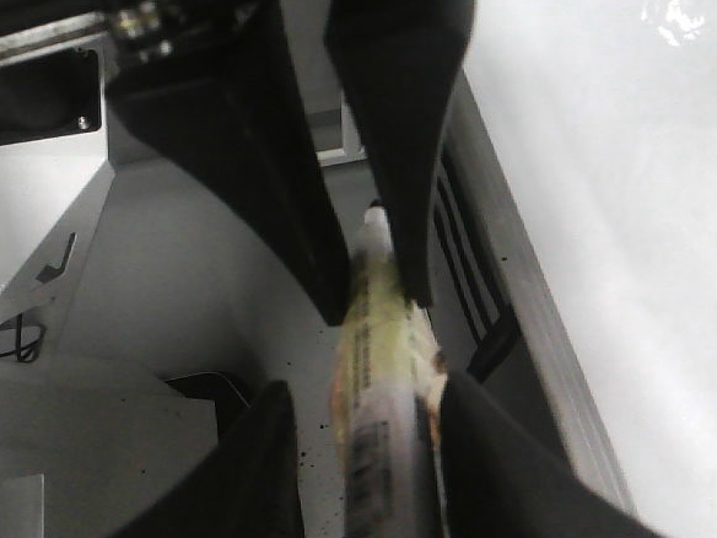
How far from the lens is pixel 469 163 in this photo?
32.7 centimetres

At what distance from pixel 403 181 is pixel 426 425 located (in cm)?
4.5

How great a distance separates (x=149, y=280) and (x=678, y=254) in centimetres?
112.0

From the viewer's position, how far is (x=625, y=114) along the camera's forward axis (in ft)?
0.878

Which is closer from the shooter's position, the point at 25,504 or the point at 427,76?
the point at 427,76

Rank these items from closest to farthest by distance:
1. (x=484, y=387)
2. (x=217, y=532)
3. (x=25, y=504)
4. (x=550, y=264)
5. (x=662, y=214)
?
(x=217, y=532) < (x=662, y=214) < (x=550, y=264) < (x=25, y=504) < (x=484, y=387)

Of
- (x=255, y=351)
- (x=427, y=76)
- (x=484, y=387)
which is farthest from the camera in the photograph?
(x=255, y=351)

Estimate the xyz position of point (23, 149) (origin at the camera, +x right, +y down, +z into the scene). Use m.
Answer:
(-0.250, -0.090, 0.456)

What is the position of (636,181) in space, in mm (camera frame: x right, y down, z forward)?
(121, -38, 261)

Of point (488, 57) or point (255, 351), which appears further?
point (255, 351)

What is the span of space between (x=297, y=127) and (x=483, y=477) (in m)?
0.079

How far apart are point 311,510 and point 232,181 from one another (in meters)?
1.001

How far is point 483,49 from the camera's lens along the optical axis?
335 mm

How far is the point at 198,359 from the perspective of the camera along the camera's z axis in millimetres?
1145

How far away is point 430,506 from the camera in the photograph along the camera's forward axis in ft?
0.317

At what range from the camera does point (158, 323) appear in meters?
1.181

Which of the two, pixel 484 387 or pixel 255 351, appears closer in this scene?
pixel 484 387

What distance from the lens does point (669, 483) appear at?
0.779 feet

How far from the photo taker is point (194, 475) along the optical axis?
0.263 ft

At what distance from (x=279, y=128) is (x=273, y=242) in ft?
0.073

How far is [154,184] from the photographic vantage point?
1.304m

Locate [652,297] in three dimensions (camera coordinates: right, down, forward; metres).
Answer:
(0.123, 0.012, 0.250)
